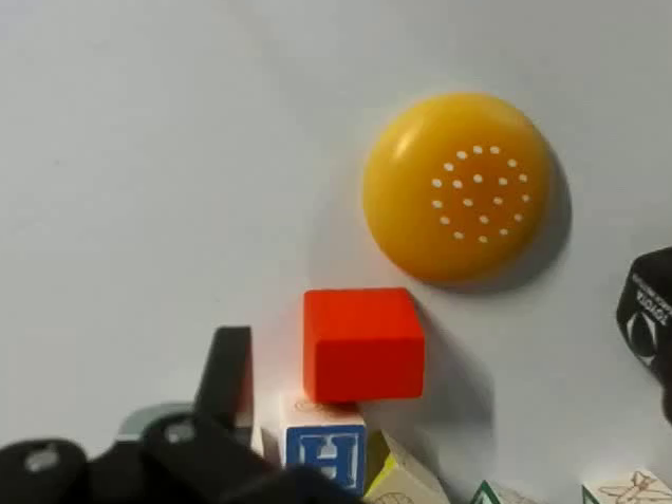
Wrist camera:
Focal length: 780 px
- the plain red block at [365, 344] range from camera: 0.270 metres.
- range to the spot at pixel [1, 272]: 0.279 metres.
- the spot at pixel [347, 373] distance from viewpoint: 0.271 metres.
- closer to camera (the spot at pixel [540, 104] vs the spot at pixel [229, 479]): The spot at pixel [229, 479].
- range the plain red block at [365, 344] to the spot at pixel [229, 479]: 0.171 metres.
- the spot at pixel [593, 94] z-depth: 0.292 metres.
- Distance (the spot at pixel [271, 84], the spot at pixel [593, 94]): 0.120 metres.
